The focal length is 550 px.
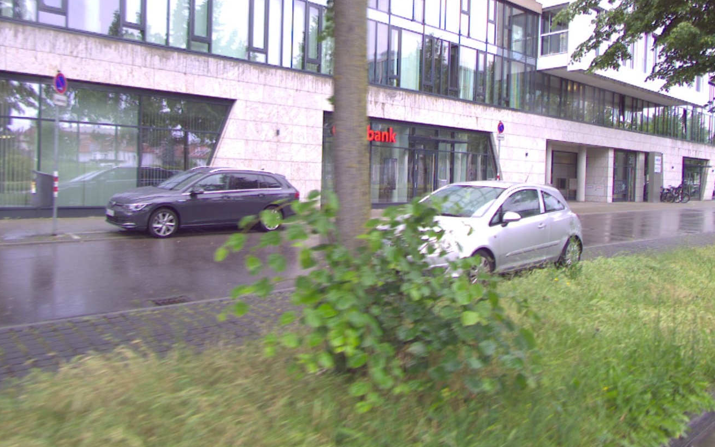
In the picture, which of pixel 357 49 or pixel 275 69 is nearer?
pixel 357 49

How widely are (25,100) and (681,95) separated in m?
36.6

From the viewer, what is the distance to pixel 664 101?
39.3 meters

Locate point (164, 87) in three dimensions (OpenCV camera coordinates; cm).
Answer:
(-559, -378, 1546)

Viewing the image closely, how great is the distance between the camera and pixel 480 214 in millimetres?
7527

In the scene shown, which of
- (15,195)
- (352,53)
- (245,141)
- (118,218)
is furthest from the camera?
(245,141)

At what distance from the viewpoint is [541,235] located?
8102 millimetres

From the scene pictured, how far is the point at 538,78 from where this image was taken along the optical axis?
103 feet

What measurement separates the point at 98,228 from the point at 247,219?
10523 mm

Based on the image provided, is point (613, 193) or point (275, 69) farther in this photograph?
point (613, 193)

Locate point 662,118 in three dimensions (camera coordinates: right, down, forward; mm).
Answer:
(21937, -7278, 39278)

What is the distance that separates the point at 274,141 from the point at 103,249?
9017mm

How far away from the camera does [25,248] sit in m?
9.52

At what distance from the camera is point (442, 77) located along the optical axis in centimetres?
2368

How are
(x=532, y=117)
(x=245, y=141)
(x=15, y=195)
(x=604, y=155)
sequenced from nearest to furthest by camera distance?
1. (x=15, y=195)
2. (x=245, y=141)
3. (x=532, y=117)
4. (x=604, y=155)

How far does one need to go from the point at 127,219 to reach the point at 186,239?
1264mm

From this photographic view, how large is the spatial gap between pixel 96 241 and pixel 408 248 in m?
6.78

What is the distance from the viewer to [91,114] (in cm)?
1481

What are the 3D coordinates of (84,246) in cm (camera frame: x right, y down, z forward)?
(-504, 40, 1003)

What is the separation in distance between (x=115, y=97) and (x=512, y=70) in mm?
19140

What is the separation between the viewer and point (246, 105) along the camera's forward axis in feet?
56.5

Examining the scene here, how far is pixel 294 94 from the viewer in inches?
726

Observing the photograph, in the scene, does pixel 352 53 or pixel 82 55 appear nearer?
pixel 352 53
